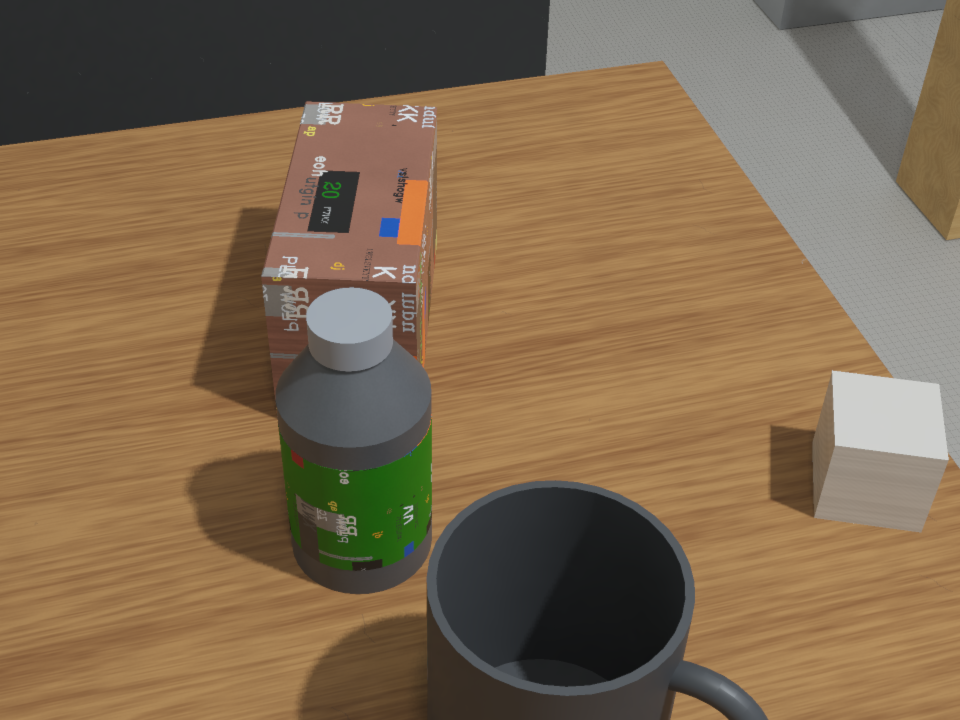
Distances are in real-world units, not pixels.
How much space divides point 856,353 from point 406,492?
25.6 centimetres

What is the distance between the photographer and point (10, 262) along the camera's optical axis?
2.232 feet

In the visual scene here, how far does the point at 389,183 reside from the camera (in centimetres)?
59.5

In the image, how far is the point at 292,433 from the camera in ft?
1.587

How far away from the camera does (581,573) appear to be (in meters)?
0.470

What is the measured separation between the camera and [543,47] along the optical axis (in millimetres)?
1106

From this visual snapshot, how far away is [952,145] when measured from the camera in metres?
1.790

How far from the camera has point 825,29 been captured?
89.38 inches

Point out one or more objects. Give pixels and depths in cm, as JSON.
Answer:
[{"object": "box", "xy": [355, 221], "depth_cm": 57.4}, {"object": "block", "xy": [878, 451], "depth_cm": 53.6}]

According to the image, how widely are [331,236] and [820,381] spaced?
0.782 ft

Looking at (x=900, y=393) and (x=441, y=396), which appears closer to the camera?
(x=900, y=393)

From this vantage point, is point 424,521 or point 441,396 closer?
point 424,521

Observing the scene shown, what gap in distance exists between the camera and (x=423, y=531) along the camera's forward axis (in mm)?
531

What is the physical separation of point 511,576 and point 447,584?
3.7 cm

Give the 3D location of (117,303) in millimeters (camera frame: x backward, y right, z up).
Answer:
(-659, -177, 28)

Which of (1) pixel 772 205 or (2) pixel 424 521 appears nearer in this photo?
(2) pixel 424 521

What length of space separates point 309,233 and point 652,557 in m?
0.216

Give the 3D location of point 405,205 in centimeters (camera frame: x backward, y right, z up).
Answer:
(-58.3, -3.2, 6.7)
